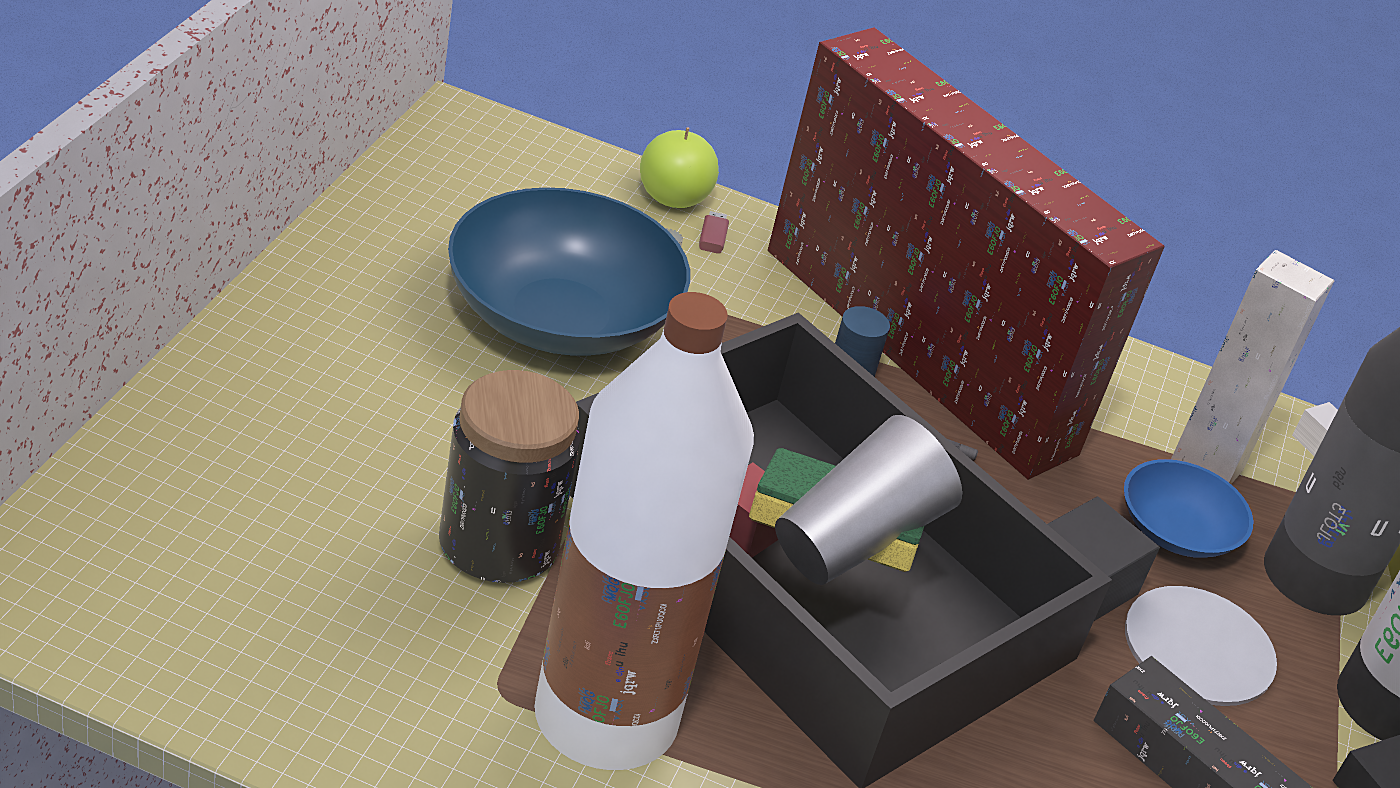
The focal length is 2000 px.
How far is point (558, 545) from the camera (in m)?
1.277
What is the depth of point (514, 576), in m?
1.258
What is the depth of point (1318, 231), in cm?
318.6
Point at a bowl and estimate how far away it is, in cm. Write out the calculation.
Location: (1187, 508)
Endpoints: (1125, 483), (1249, 536)
Apparent size = sqrt((1249 - 1125)**2 + (536 - 483)**2) = 135 px
Physical size ~ 9.3 cm
Distance from the camera = focal length * physical size / apparent size = 2000 * 9.3 / 135 = 137.8 cm
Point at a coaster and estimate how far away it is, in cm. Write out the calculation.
Location: (1203, 643)
Endpoints: (1133, 603), (1271, 681)
Apparent size = sqrt((1271 - 1133)**2 + (681 - 603)**2) = 159 px
Physical size ~ 10.2 cm
Distance from the camera = focal length * physical size / apparent size = 2000 * 10.2 / 159 = 128.3 cm
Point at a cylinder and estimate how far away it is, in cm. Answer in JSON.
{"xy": [863, 336], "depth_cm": 145.1}
